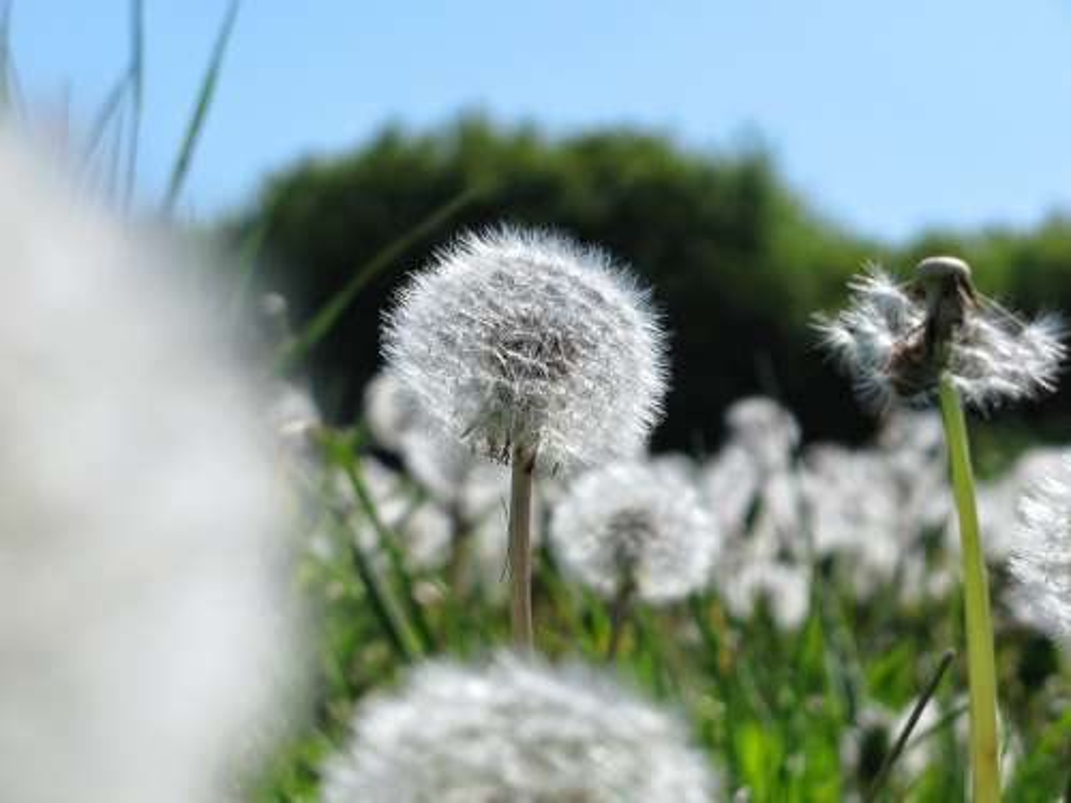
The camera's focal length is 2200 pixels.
When you look at this photo, can you tell me which of the two, the grass blade at pixel (388, 549) or the dandelion stem at pixel (521, 547), is positioned farther away from the camera that took it?
Answer: The grass blade.
What's the depth of the surface at (93, 307) in this frame?
Answer: 10.0 inches.
What's the z-distance of the surface at (609, 437) from the camera?
Answer: 13.7 inches.
Compute the depth of the surface at (579, 371) in camera coordinates.
Answer: 13.4 inches.
5 inches: is the surface at (78, 397) farther than that from the camera? Yes or no?
Answer: Yes.
